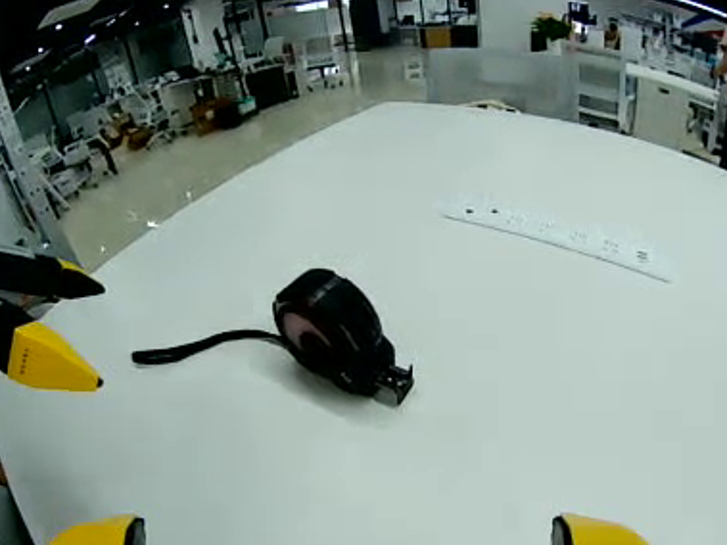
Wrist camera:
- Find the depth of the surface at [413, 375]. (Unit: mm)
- Depth: 317 mm.
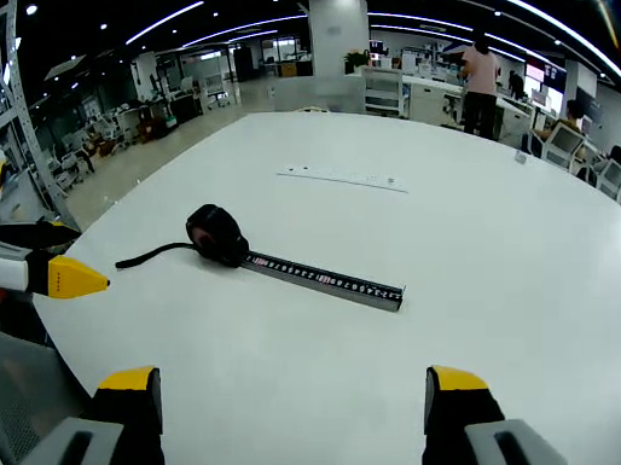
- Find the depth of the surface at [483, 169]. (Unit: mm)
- Depth: 607 mm.
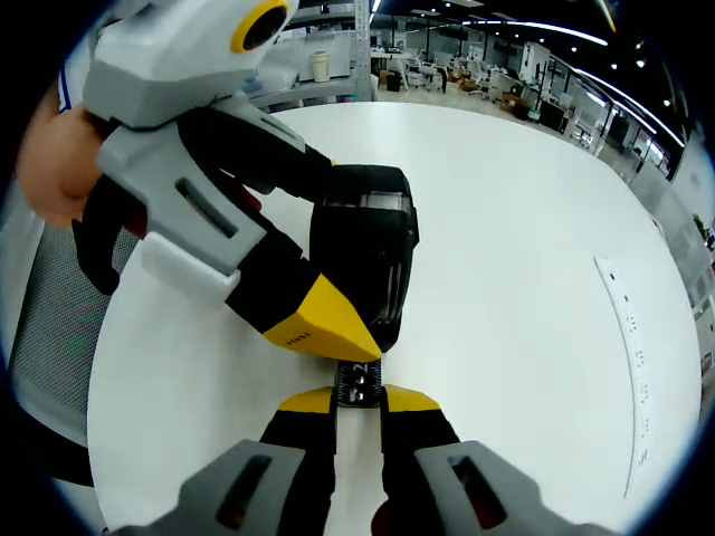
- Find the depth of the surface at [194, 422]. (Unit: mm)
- Depth: 107 mm.
